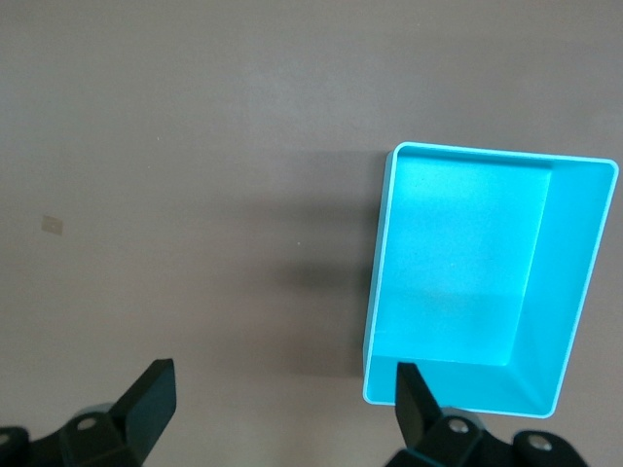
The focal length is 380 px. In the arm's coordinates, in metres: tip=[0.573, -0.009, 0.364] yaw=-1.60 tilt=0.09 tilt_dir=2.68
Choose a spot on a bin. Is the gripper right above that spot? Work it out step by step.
Bin: at (574, 293)
Spot straight below the gripper: (312, 227)
Offset right in the picture ≈ 0.307 m
Offset up in the picture ≈ -0.063 m
Picture right, in the arm's axes = (cos(yaw), sin(yaw)) = (cos(-1.60), sin(-1.60)) = (-0.029, -1.000)
Picture up, in the arm's axes = (-sin(yaw), cos(yaw)) = (1.000, -0.029)
Move = offset right · picture right + offset up · picture up = 0.307 · (-0.029, -1.000) + (-0.063) · (1.000, -0.029) = (-0.072, -0.305) m
Goal = tip + move = (0.573, -0.009) + (-0.072, -0.305) = (0.501, -0.314) m
Distance to move = √((-0.072)² + (-0.305)²) = 0.313 m
Lined up (within 0.02 m)? 0.313 ≥ 0.02, so no
